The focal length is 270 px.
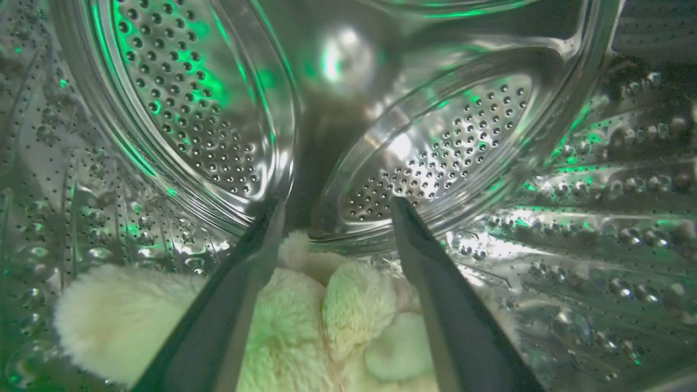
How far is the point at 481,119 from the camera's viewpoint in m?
0.33

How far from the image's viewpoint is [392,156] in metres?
0.35

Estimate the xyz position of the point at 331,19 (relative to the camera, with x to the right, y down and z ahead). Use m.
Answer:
(-0.010, -0.172, 0.263)

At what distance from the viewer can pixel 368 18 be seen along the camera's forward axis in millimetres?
266

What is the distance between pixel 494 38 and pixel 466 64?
0.04 meters

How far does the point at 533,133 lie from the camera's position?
31.6cm

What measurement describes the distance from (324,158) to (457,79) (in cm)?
18.6

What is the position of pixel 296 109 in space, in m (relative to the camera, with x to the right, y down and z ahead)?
(-0.052, -0.093, 0.303)

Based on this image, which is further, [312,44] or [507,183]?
[507,183]

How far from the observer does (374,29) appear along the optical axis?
27.2 centimetres

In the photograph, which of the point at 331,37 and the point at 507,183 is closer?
the point at 331,37

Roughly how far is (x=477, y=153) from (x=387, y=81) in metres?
0.15

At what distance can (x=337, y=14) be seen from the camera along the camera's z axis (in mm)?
261

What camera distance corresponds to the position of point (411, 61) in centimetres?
29.3

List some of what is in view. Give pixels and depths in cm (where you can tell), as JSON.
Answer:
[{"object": "cream plush laundry", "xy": [337, 311]}, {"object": "steel drum", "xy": [435, 152], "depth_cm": 34.6}]

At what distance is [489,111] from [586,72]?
0.333 ft

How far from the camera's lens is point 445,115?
0.33 metres
